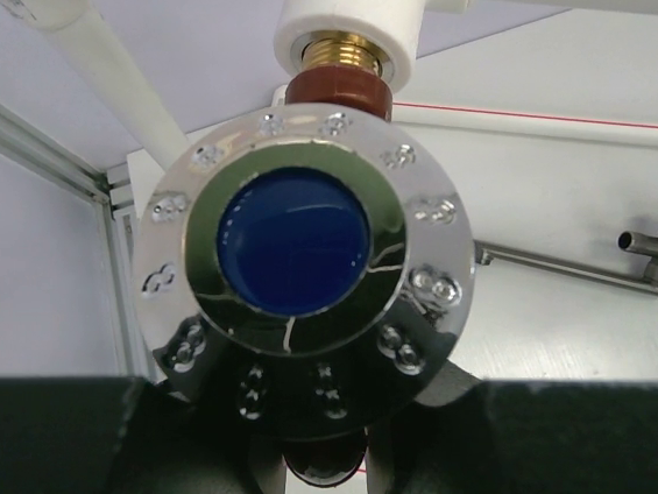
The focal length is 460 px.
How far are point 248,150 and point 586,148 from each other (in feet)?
1.713

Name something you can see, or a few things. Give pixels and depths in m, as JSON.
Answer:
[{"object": "red-brown faucet", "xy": [339, 90], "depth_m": 0.105}, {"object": "socket", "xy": [347, 11], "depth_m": 0.104}]

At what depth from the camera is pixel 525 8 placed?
1.711 ft

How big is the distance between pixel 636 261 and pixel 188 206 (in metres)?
0.511

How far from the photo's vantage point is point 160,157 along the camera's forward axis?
0.276 meters

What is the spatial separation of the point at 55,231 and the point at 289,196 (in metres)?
0.524

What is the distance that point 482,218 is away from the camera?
492 millimetres

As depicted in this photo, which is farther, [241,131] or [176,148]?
[176,148]

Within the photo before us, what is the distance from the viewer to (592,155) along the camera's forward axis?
49.5cm

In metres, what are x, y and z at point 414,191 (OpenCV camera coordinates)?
(0.014, -0.009, 0.075)

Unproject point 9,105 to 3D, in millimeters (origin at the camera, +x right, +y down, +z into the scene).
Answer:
(-308, -137, 439)

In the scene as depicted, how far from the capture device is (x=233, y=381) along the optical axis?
0.224 feet

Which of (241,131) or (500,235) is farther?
(500,235)

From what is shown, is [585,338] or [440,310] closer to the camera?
[440,310]

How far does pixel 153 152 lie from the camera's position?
27.0 cm

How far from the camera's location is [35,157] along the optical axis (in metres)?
0.487

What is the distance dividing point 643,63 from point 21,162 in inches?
27.31

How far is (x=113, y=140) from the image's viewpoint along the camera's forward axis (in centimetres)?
54.0
